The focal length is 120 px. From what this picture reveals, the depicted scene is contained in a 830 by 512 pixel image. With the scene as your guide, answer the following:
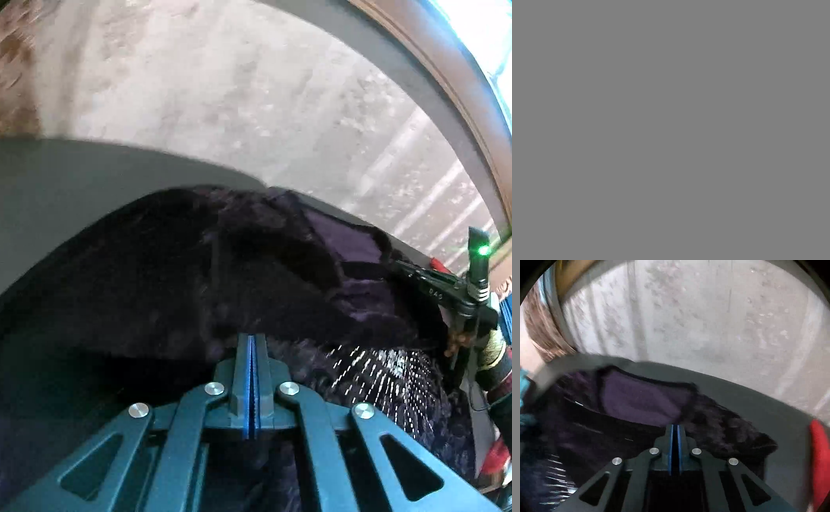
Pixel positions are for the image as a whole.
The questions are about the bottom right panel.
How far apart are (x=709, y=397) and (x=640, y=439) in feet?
0.363

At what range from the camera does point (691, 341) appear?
0.760 feet

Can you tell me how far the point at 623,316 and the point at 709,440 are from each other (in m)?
0.325

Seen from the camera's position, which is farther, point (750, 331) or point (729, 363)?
point (729, 363)

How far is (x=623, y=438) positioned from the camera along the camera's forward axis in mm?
128

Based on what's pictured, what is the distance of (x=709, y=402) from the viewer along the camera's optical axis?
0.165 m

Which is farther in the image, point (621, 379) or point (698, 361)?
point (698, 361)

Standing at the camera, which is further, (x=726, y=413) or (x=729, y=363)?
(x=729, y=363)

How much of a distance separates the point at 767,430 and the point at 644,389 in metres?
0.200

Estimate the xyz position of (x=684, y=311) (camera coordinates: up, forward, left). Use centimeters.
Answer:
(16.1, 18.9, -1.8)

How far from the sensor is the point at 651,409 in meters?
0.158

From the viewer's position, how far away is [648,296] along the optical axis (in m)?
0.183

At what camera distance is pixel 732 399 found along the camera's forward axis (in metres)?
0.178

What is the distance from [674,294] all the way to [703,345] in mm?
124

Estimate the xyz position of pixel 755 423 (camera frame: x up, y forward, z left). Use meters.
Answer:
(-0.042, 0.145, -0.118)

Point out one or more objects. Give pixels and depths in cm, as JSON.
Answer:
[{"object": "table", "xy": [762, 407], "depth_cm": 17.3}]

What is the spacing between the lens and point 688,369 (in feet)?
0.942

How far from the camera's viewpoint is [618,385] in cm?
18.3
